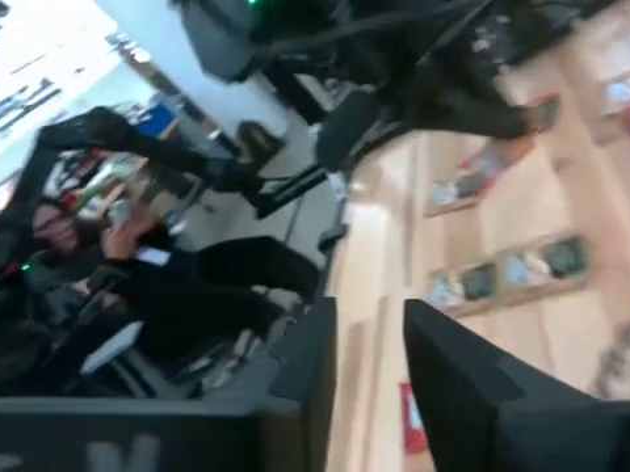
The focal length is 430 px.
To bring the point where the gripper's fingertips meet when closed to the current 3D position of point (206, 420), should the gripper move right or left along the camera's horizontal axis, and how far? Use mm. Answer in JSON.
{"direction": "left", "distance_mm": 24}

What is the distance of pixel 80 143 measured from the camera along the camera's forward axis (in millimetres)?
843

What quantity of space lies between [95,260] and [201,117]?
356.9 centimetres

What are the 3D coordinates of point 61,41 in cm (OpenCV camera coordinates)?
(-256.4, -197.1, 437.9)

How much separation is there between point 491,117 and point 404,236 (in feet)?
0.951

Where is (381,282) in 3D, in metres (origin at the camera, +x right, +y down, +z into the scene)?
(0.083, 0.058, 0.529)

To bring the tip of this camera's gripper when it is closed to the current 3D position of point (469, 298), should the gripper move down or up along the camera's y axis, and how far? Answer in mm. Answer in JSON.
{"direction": "down", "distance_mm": 42}

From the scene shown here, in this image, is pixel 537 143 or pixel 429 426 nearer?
pixel 429 426

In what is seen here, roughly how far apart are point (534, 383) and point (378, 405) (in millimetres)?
374

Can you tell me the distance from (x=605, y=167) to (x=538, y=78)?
232 millimetres

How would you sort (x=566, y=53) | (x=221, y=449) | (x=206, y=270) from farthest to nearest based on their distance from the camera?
(x=206, y=270) → (x=566, y=53) → (x=221, y=449)

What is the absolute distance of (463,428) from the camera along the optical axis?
0.225 feet

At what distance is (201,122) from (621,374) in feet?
16.090

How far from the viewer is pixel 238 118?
178.52 inches

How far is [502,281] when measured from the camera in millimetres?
396

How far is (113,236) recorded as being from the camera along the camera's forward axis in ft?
4.658

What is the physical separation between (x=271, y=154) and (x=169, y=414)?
471.0 cm

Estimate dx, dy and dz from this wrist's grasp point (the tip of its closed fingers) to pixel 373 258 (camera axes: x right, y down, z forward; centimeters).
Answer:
(6.5, 1.2, 46.6)

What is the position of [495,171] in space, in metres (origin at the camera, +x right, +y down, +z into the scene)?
(0.221, -0.079, 0.512)

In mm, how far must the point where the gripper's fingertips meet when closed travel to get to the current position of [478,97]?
229

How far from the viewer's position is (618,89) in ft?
1.476

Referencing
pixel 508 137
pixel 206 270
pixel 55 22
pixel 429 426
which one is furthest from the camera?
pixel 55 22

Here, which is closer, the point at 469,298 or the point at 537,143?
the point at 469,298

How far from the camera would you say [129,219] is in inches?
59.71

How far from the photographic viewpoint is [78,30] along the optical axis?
4.442m

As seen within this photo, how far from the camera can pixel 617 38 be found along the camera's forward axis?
0.510m

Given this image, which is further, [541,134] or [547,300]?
[541,134]
